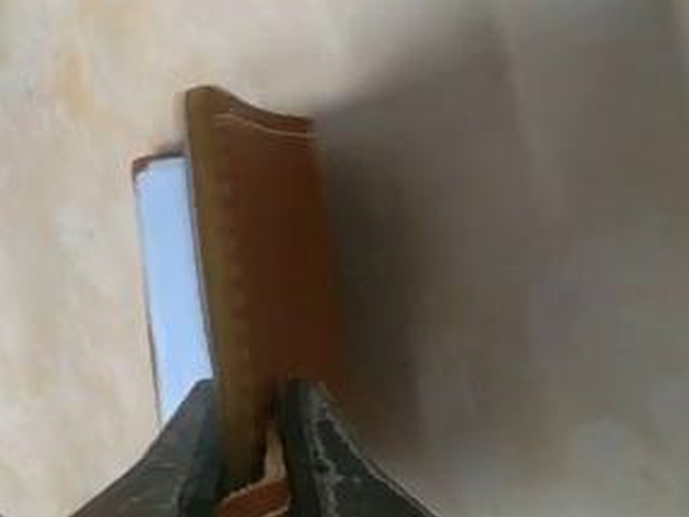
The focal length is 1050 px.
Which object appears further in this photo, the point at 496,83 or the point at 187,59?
the point at 187,59

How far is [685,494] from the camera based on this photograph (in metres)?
0.160

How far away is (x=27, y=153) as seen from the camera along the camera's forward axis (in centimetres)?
31.6

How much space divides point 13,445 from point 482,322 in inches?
11.67

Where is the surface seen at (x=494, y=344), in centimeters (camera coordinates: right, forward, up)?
(2.5, 18.2, -1.5)

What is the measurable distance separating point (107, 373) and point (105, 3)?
12.0 centimetres

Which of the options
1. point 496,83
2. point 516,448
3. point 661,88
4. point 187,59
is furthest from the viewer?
point 187,59

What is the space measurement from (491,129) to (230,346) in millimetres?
69

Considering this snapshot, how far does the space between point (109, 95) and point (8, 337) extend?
0.155 m

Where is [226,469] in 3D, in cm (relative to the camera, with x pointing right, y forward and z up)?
(-1.3, 11.4, -2.3)

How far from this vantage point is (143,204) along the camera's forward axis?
0.223 meters

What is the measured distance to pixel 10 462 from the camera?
43.6cm

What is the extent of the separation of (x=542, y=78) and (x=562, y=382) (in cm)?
5.0

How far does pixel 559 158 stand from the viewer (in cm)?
15.8

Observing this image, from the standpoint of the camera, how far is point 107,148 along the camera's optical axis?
0.272 m

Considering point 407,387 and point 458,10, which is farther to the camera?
point 407,387

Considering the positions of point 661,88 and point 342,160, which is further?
point 342,160

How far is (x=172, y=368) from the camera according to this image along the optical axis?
0.219 m

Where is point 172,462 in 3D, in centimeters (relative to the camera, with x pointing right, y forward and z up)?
(-1.8, 10.7, -2.1)

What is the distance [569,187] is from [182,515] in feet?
0.288

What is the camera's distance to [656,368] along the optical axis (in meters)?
0.157

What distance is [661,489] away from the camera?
0.535 ft

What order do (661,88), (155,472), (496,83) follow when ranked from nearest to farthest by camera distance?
(155,472) → (661,88) → (496,83)
